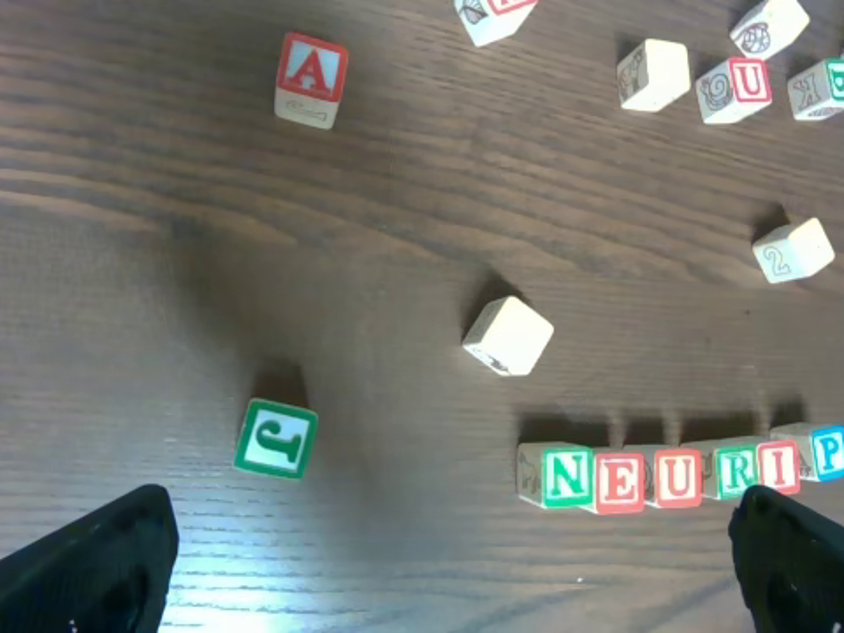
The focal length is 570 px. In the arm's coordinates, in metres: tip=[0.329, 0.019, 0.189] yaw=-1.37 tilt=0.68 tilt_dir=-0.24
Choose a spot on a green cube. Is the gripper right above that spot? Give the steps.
Green cube: pixel (278, 429)
Going straight down, the gripper lands at: (314, 440)
Gap right in the image ≈ -0.019 m
Gap up in the image ≈ 0.007 m
Image right, in the arm's axes = (cos(yaw), sin(yaw)) = (cos(-1.37), sin(-1.37)) = (0.199, -0.980)
Image up, in the arm's axes = (-sin(yaw), cos(yaw)) = (0.980, 0.199)
Move = gap right × image right + gap up × image up = -0.019 × (0.199, -0.980) + 0.007 × (0.980, 0.199) = (0.003, 0.020) m
Goal = tip + move = (0.329, 0.019) + (0.003, 0.020) = (0.332, 0.039) m
Length of the move = √(0.003² + 0.020²) = 0.02022 m
Lined up (within 0.02 m)? 0.02022 ≥ 0.02, so no
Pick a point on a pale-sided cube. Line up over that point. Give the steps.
Pale-sided cube: pixel (653, 71)
Going straight down, the gripper lands at: (314, 440)
Gap right in the image ≈ 0.180 m
Gap up in the image ≈ 0.213 m
Image right, in the arm's axes = (cos(yaw), sin(yaw)) = (cos(-1.37), sin(-1.37)) = (0.199, -0.980)
Image up, in the arm's axes = (-sin(yaw), cos(yaw)) = (0.980, 0.199)
Move = gap right × image right + gap up × image up = 0.180 × (0.199, -0.980) + 0.213 × (0.980, 0.199) = (0.245, -0.134) m
Goal = tip + move = (0.329, 0.019) + (0.245, -0.134) = (0.574, -0.115) m
Length of the move = √(0.245² + (-0.134)²) = 0.279 m
Lined up to begin with (within 0.02 m)? 0.279 ≥ 0.02, so no
